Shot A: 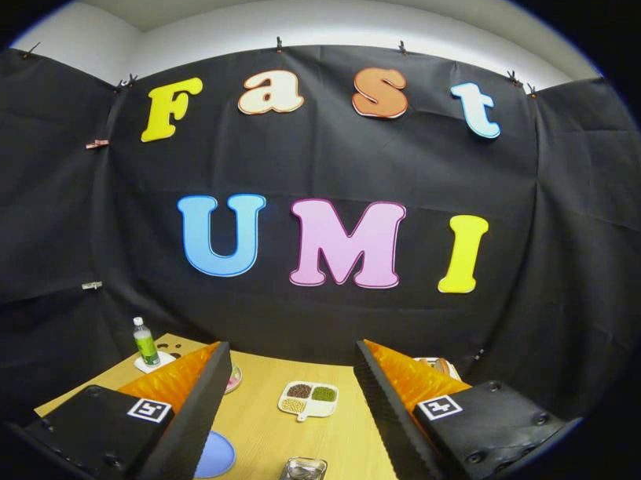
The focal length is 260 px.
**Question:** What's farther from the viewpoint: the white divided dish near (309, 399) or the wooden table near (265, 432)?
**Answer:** white divided dish

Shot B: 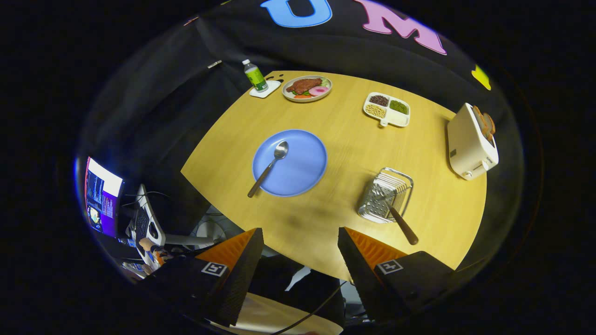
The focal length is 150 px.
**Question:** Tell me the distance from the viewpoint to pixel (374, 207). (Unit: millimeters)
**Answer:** 296

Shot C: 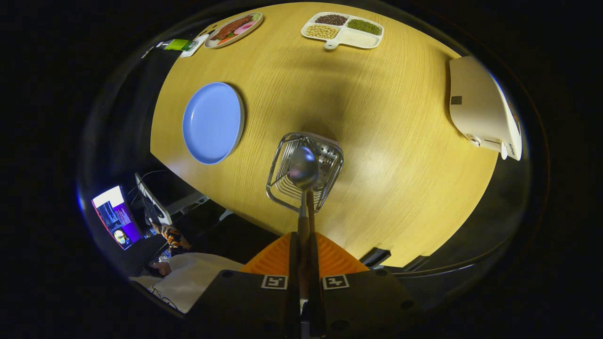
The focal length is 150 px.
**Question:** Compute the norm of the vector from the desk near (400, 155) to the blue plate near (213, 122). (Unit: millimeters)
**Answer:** 381

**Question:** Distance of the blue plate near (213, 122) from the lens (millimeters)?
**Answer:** 280

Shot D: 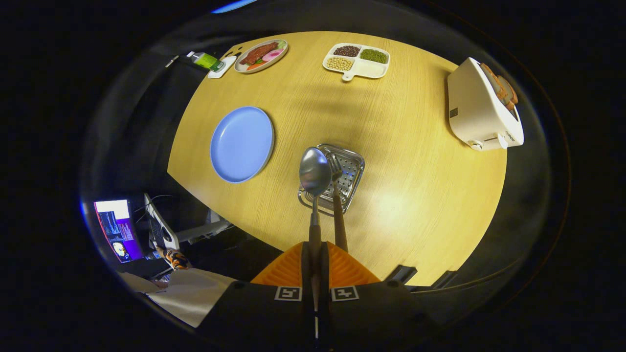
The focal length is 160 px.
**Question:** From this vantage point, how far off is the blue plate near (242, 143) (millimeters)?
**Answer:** 347

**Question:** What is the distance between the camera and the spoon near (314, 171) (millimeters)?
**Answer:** 166

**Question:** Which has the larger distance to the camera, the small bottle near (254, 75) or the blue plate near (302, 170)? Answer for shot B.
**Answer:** small bottle

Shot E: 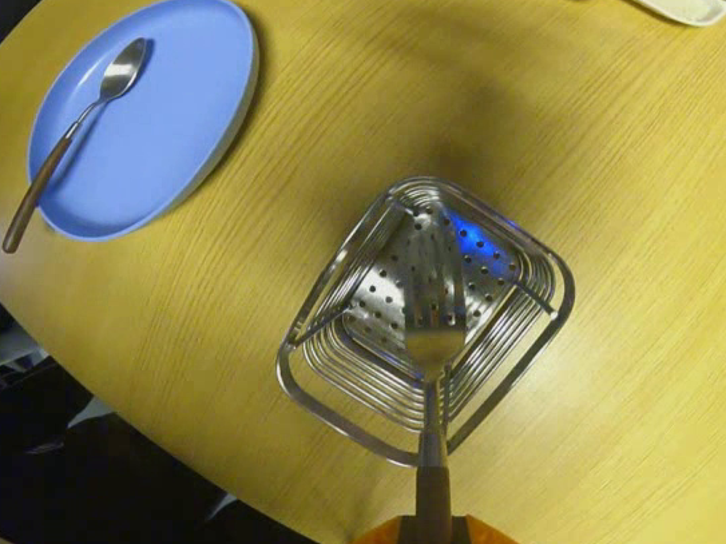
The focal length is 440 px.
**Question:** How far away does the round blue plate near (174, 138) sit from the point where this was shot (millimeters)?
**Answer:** 258

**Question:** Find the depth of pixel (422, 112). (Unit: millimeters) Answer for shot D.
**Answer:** 253

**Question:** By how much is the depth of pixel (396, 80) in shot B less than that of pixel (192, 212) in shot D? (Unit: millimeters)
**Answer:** 720

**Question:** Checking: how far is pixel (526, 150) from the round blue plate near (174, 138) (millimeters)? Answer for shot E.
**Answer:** 214

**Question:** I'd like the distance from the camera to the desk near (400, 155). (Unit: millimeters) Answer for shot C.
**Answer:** 221

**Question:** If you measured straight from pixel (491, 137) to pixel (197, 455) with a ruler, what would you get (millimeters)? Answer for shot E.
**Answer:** 314

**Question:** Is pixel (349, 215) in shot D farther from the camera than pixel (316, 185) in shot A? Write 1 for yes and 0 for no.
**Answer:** 0

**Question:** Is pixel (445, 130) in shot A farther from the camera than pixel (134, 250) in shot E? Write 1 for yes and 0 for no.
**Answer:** 1

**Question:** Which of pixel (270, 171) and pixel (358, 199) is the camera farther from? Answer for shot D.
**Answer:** pixel (270, 171)

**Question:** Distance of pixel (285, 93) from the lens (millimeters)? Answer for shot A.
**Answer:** 706

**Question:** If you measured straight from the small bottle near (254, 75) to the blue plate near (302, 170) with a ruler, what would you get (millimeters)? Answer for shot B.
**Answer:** 508

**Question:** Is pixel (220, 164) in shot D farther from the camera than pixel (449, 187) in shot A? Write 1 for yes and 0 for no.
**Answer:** 0

